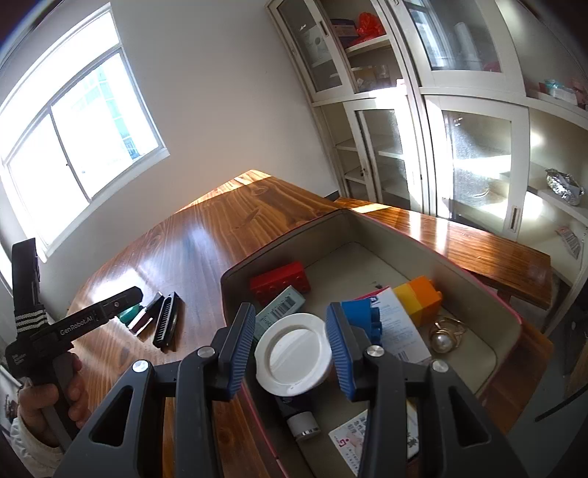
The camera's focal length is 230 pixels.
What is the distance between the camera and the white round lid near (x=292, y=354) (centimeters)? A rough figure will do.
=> 15
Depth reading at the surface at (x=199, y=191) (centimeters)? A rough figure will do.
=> 129
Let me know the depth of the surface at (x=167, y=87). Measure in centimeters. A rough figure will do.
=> 93
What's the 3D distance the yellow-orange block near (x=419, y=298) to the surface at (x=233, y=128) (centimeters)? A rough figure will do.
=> 138
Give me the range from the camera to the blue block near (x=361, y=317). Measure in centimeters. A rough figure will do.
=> 14
